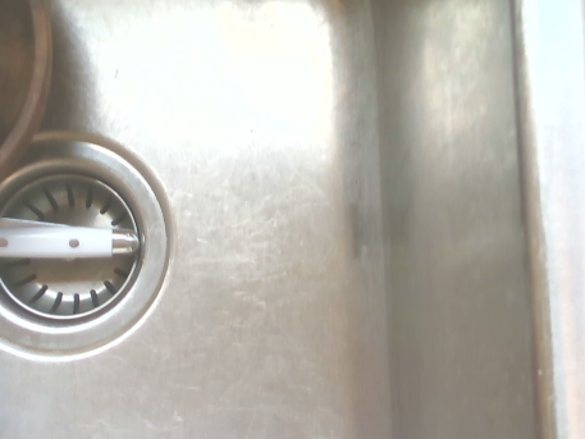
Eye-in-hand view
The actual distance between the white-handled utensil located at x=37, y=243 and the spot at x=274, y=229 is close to 12.5 cm.
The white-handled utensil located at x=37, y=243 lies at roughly 40.0 cm from the camera.
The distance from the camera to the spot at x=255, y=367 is 41.3 cm.
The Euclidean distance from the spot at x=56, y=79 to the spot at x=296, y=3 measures 13.7 cm.
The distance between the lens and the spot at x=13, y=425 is 40.2 cm.
